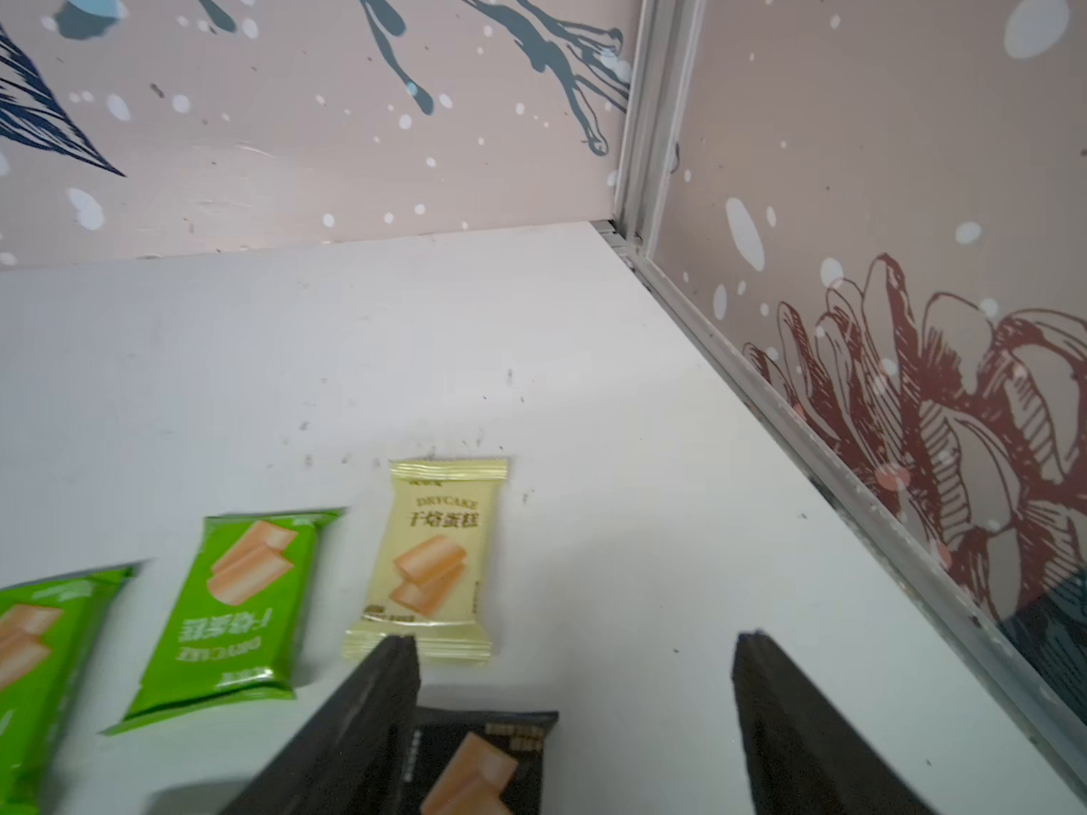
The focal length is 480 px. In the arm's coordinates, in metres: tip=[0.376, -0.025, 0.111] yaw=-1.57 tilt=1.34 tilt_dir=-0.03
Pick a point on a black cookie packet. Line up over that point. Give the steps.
Black cookie packet: pixel (477, 766)
Going straight down, the gripper lands at: (537, 783)
Error right in the image ≈ -0.020 m
Error up in the image ≈ 0.003 m
Image right, in the arm's axes = (cos(yaw), sin(yaw)) = (cos(-1.57), sin(-1.57)) = (0.001, -1.000)
Image up, in the arm's axes = (-sin(yaw), cos(yaw)) = (1.000, 0.001)
Move = error right * image right + error up * image up = -0.020 * (0.001, -1.000) + 0.003 * (1.000, 0.001) = (0.003, 0.020) m
Goal = tip + move = (0.376, -0.025) + (0.003, 0.020) = (0.379, -0.005) m
Length of the move = sqrt(0.003^2 + 0.020^2) = 0.02022 m
Lined up before moving (within 0.02 m)? 0.02022 >= 0.02, so no
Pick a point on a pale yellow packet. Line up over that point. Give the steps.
Pale yellow packet: pixel (429, 562)
Going straight down, the gripper lands at: (537, 783)
Error right in the image ≈ -0.049 m
Error up in the image ≈ 0.066 m
Image right, in the arm's axes = (cos(yaw), sin(yaw)) = (cos(-1.57), sin(-1.57)) = (0.001, -1.000)
Image up, in the arm's axes = (-sin(yaw), cos(yaw)) = (1.000, 0.001)
Move = error right * image right + error up * image up = -0.049 * (0.001, -1.000) + 0.066 * (1.000, 0.001) = (0.066, 0.049) m
Goal = tip + move = (0.376, -0.025) + (0.066, 0.049) = (0.442, 0.024) m
Length of the move = sqrt(0.066^2 + 0.049^2) = 0.082 m
Lined up before moving (within 0.02 m)? 0.082 >= 0.02, so no
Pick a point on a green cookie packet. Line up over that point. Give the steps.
Green cookie packet: pixel (221, 660)
Going straight down, the gripper lands at: (537, 783)
Error right in the image ≈ -0.111 m
Error up in the image ≈ 0.027 m
Image right, in the arm's axes = (cos(yaw), sin(yaw)) = (cos(-1.57), sin(-1.57)) = (0.001, -1.000)
Image up, in the arm's axes = (-sin(yaw), cos(yaw)) = (1.000, 0.001)
Move = error right * image right + error up * image up = -0.111 * (0.001, -1.000) + 0.027 * (1.000, 0.001) = (0.027, 0.111) m
Goal = tip + move = (0.376, -0.025) + (0.027, 0.111) = (0.403, 0.086) m
Length of the move = sqrt(0.027^2 + 0.111^2) = 0.114 m
Lined up before moving (within 0.02 m)? 0.114 >= 0.02, so no
